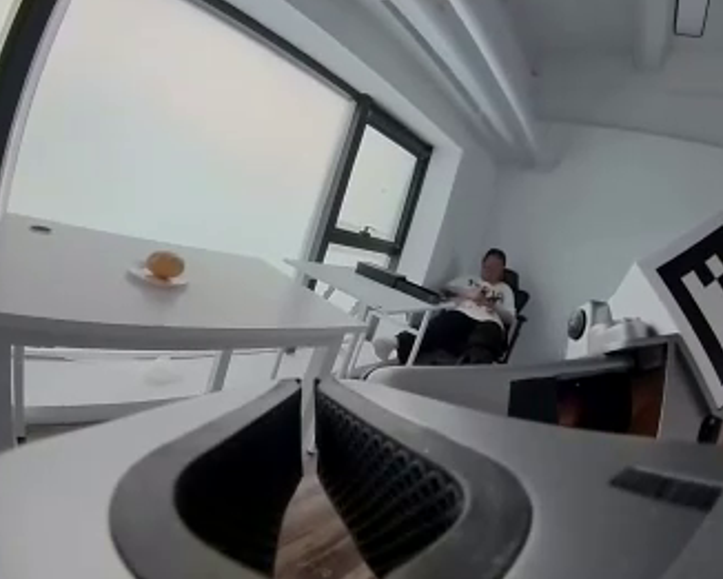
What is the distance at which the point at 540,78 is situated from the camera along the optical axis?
2706 mm

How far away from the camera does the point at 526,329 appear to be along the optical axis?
2.926m

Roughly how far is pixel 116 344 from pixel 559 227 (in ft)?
10.377

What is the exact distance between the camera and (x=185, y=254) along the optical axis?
3.094 feet

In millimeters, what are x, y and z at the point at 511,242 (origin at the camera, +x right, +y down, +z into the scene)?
(1370, -385, 2974)

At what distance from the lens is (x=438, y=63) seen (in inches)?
61.49

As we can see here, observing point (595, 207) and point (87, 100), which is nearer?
point (87, 100)

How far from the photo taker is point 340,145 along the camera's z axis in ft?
5.956

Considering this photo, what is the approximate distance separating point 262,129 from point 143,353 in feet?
4.110

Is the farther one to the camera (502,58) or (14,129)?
(502,58)

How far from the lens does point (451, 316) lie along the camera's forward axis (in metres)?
2.395

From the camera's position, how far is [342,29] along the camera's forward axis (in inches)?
46.13

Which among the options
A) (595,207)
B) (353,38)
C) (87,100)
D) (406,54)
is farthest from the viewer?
(595,207)

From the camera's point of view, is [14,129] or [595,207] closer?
[14,129]

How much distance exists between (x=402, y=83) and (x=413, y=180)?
0.937m

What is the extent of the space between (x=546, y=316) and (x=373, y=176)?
6.383 feet

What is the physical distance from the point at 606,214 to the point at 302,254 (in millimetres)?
2511

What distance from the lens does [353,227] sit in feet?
7.145

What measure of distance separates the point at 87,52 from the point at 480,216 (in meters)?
3.054

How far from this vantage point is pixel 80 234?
2.325 ft

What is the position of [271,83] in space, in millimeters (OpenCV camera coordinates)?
(-418, -985, 1364)

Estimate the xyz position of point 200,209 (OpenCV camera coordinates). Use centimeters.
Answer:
(-72.8, -34.6, 137.6)

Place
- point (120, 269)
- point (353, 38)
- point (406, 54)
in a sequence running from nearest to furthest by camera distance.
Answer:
point (120, 269), point (353, 38), point (406, 54)
